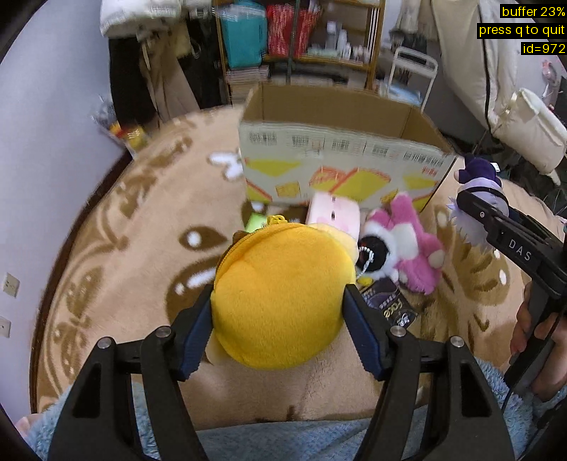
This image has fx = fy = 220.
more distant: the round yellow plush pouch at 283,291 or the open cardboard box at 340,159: the open cardboard box
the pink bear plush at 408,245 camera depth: 19.7 centimetres
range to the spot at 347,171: 21.8 centimetres
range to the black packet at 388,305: 19.7 centimetres
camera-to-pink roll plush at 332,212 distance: 20.9 centimetres
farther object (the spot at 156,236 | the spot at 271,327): the spot at 156,236
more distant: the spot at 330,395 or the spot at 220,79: the spot at 220,79
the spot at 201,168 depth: 32.2 centimetres
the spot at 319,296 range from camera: 10.1 centimetres
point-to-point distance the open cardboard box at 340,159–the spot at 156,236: 24.2 centimetres
